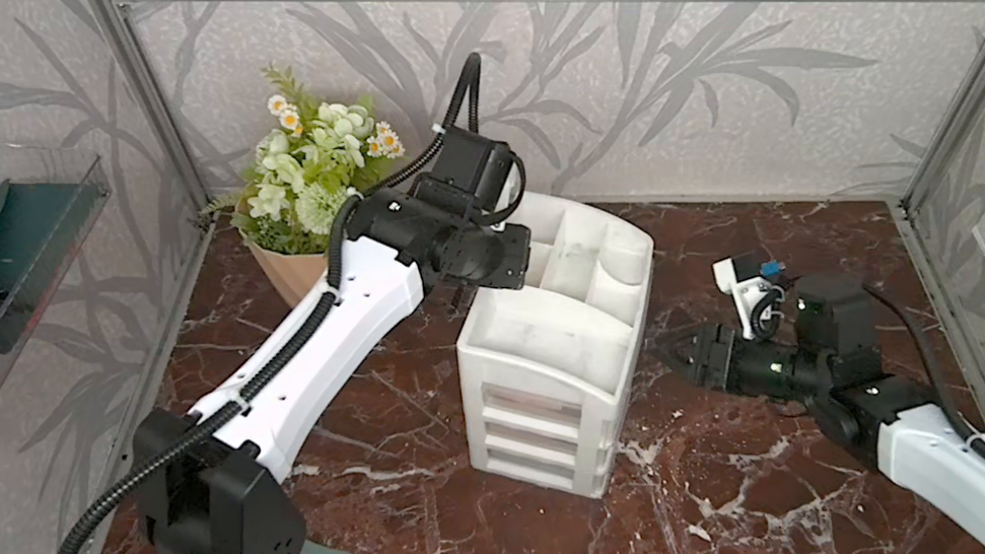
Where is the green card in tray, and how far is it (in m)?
(30, 228), 0.775 m
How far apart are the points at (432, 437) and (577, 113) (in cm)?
53.0
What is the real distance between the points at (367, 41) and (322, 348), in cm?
66.5
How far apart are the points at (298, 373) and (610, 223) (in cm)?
47.0
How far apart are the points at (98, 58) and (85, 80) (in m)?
0.04
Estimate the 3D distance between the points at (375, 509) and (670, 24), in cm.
74.8
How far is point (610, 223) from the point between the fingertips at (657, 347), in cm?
15.5
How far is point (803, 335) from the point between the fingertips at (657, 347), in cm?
17.8
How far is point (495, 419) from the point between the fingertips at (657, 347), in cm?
19.8
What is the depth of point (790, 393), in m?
0.72
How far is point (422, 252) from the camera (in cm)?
56.3
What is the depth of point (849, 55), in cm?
107.4
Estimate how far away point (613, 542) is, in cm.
87.9
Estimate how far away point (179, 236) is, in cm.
121.9
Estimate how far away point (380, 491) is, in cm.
91.8
